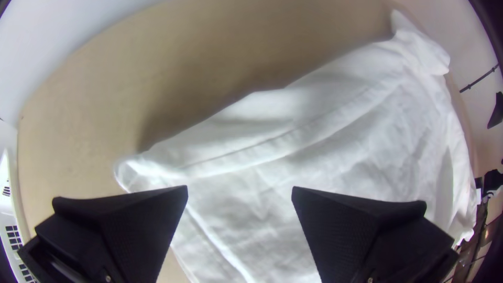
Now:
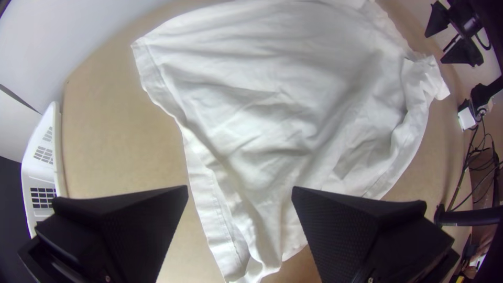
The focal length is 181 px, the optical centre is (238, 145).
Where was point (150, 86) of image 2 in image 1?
hidden
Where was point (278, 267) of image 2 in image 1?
out of view
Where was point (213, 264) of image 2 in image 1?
out of view
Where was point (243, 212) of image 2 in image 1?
out of view
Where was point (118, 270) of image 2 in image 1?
on the gripper
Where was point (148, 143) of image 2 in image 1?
out of view
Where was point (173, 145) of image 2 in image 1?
out of view
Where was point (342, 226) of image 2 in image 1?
on the gripper
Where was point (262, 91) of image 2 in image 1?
hidden
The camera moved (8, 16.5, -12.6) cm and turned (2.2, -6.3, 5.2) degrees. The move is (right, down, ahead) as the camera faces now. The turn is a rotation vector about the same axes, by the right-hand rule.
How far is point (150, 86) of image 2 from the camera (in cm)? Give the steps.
Match in image 1: hidden, so can't triangulate
Estimated depth: about 24.4 cm
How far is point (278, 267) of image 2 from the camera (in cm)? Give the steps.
Match in image 1: out of view, so can't triangulate
Estimated depth: about 13.1 cm
